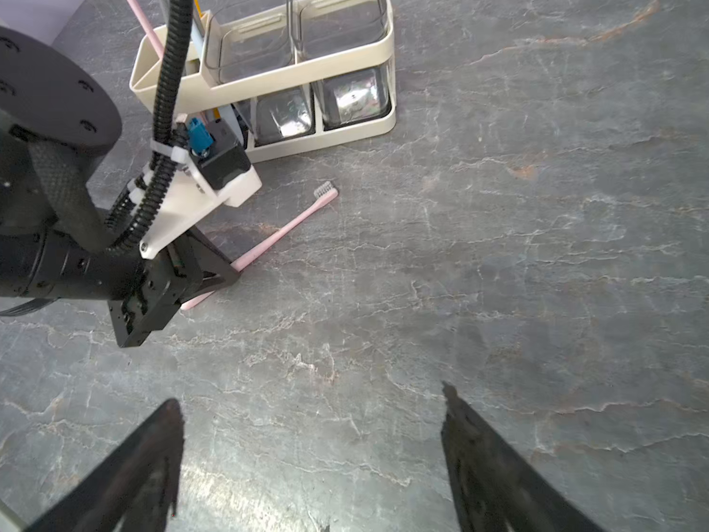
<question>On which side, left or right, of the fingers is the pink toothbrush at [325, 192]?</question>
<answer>Right.</answer>
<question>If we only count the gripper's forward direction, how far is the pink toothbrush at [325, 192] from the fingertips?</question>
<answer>246 millimeters.</answer>
